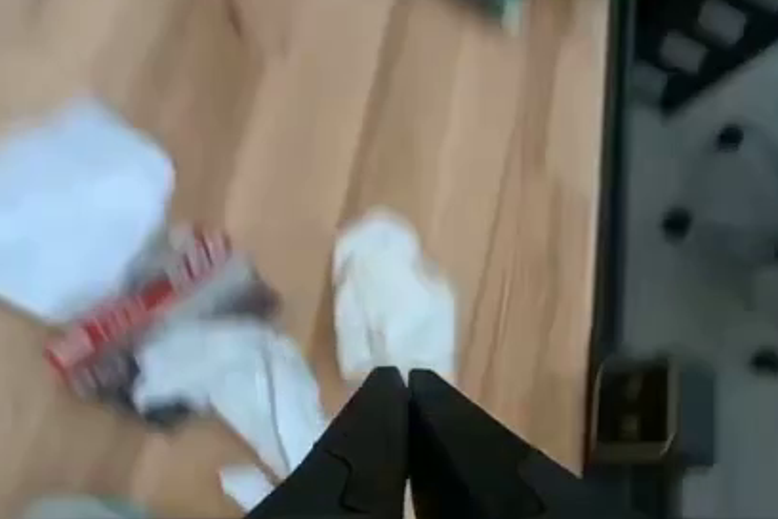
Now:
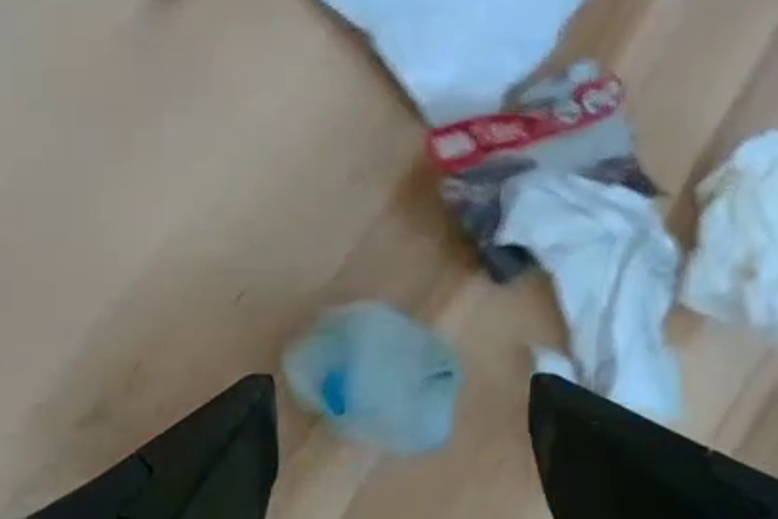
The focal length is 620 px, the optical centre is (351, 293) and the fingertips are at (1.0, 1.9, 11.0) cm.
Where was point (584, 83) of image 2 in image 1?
[185, 249]
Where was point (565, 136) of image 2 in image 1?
[183, 296]
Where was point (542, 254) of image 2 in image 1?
[195, 396]
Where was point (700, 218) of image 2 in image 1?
[335, 303]
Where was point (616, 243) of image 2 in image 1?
[253, 362]
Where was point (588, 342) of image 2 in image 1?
[269, 448]
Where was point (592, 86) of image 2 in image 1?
[193, 250]
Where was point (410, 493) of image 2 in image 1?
out of view
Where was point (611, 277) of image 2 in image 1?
[264, 388]
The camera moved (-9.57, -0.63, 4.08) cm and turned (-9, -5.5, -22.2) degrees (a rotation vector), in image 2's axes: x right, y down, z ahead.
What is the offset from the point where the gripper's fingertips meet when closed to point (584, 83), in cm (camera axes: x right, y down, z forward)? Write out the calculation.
Match in image 1: (185, 249)
Lens distortion: small
Corrected for the turn = (185, 249) rotated by (9, 5.5, 22.2) degrees = (290, 104)
Parallax in x = 290 − 584 = -294 px
Pixels from centre = 290 − 351 = -61 px
Depth = (focal length × move right − pixels from centre × move ahead) ÷ parallax = (620 × (-9.57) − (-61) × 4.08) ÷ (-294) = (-5933.4 − (-248.88)) ÷ (-294) = -5684.52 ÷ (-294) = 19.3 cm
Right of the camera = (x − centre x) × depth ÷ focal length = (584 − 351) × 19.3 ÷ 620 = 7.3 cm
Down from the camera = (y − centre y) × depth ÷ focal length = (83 − 293) × 19.3 ÷ 620 = -6.5 cm
From the fingertips = (right, down, depth) − fingertips = (7.3, -6.5, 19.3) − (1.0, 1.9, 11.0) = (6.3, -8.4, 8.3) cm
Is that point where the fingertips would close? no
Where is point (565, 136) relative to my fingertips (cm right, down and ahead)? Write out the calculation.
Match in image 1: (183, 296)
Lens distortion: small
Corrected for the turn = (183, 296) rotated by (9, 5.5, 22.2) degrees = (271, 148)
Parallax in x = 271 − 565 = -294 px
Pixels from centre = 271 − 351 = -80 px
Depth = (focal length × move right − pixels from centre × move ahead) ÷ parallax = (620 × (-9.57) − (-80) × 4.08) ÷ (-294) = (-5933.4 − (-326.4)) ÷ (-294) = -5607 ÷ (-294) = 19.1 cm
Right of the camera = (x − centre x) × depth ÷ focal length = (565 − 351) × 19.1 ÷ 620 = 6.6 cm
Down from the camera = (y − centre y) × depth ÷ focal length = (136 − 293) × 19.1 ÷ 620 = -4.8 cm
From the fingertips = (right, down, depth) − fingertips = (6.6, -4.8, 19.1) − (1.0, 1.9, 11.0) = (5.6, -6.7, 8.1) cm
Is that point where the fingertips would close? no
